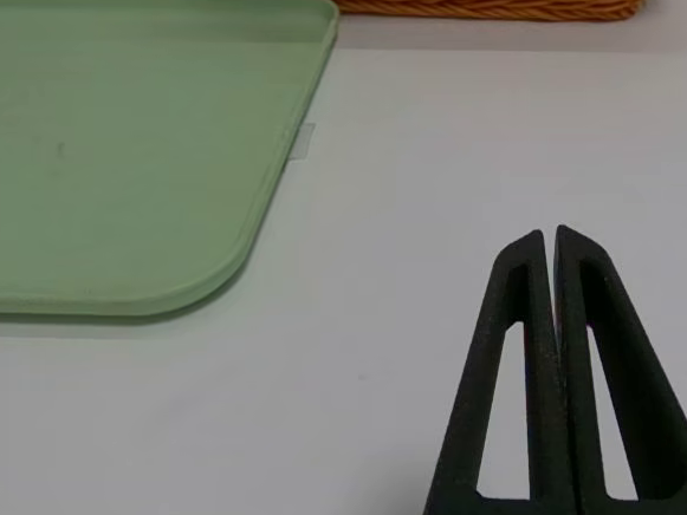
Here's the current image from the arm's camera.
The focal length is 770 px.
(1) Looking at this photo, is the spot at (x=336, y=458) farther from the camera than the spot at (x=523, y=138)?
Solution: No.
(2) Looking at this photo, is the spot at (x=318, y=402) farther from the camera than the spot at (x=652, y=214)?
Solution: No.
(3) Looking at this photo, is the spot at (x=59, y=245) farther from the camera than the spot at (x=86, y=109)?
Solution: No.
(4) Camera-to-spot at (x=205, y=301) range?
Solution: ~284 mm.
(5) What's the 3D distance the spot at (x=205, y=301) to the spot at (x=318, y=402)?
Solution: ~65 mm.
